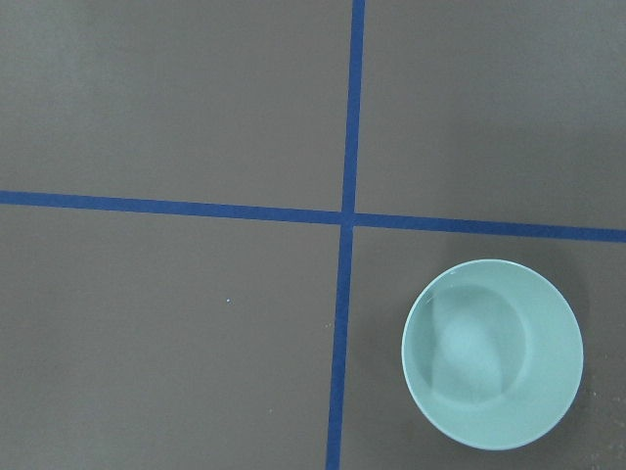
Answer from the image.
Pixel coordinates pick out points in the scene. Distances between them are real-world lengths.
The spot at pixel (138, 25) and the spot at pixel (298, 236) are 165 millimeters apart.
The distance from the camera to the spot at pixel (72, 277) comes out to 274 millimeters.
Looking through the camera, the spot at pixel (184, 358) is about 272 millimeters away.
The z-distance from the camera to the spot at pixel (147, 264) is 272 millimeters.
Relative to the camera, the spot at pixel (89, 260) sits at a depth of 274 millimeters.
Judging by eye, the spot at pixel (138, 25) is 281 millimeters from the camera.
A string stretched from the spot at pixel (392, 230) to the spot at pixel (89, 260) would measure 184 millimeters.
